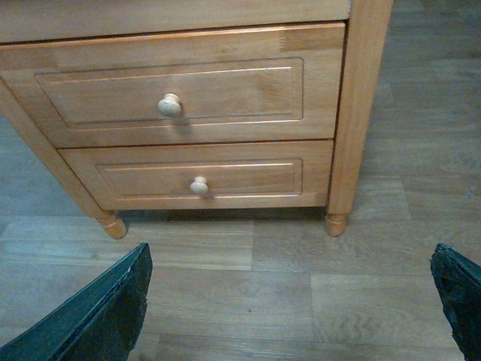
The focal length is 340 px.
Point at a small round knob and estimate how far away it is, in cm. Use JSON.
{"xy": [169, 106], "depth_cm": 37.2}
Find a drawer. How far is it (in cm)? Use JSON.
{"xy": [249, 175], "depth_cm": 48.5}
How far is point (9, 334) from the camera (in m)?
0.564
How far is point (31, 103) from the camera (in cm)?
40.0
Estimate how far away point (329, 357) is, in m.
0.490
